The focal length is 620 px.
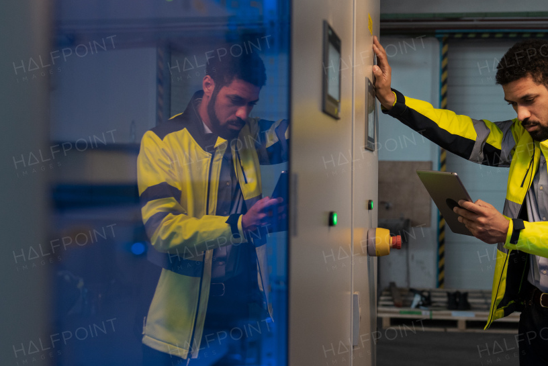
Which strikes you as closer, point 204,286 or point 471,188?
point 204,286

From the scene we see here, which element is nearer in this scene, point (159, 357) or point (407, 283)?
point (159, 357)

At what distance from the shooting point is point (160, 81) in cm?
108

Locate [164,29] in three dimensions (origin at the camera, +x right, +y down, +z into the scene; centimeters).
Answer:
(-19, -26, 108)

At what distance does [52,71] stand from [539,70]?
1642 millimetres

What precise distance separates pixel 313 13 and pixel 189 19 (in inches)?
10.3

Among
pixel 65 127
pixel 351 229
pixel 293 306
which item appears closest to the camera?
pixel 65 127

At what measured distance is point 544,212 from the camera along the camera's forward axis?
6.64 feet

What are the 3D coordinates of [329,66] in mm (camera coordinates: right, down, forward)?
(122, -252, 1356)

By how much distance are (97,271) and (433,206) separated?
264 inches

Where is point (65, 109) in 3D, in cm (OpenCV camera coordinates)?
(-30, -10, 91)

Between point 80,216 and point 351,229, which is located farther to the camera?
point 351,229

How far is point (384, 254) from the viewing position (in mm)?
2184

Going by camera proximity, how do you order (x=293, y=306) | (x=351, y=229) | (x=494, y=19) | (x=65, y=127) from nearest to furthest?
(x=65, y=127), (x=293, y=306), (x=351, y=229), (x=494, y=19)

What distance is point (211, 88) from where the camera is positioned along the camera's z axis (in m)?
1.09

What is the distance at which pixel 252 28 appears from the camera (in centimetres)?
109

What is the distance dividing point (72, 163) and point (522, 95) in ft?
5.28

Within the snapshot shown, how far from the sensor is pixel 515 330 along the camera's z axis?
6008 millimetres

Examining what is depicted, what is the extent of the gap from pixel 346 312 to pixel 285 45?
0.88m

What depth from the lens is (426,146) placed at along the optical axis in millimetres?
7239

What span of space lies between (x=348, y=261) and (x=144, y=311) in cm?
72

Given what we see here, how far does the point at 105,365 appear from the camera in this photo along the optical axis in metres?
1.01

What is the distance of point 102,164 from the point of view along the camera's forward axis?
0.97 metres
